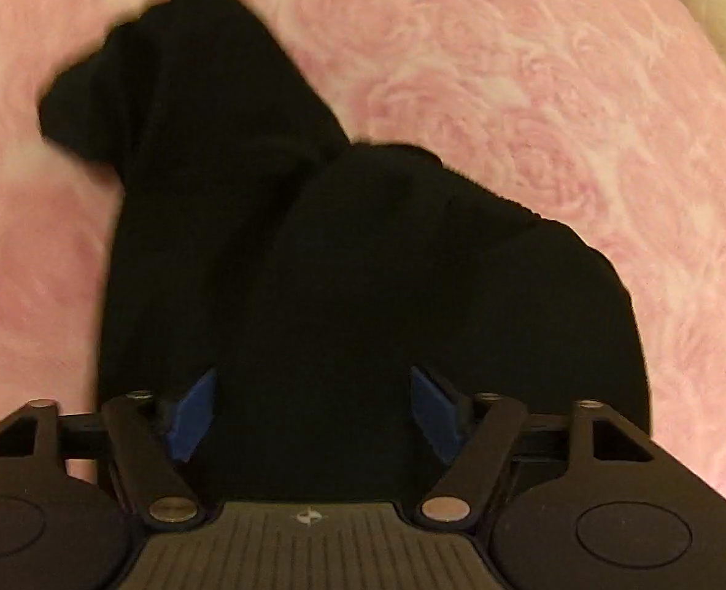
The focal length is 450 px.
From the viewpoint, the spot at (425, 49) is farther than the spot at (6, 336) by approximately 15.7 centimetres.
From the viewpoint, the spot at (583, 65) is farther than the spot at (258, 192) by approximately 23.1 centimetres.
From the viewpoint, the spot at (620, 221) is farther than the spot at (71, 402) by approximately 15.2 centimetres.
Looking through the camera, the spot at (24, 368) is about 19.8 centimetres away.
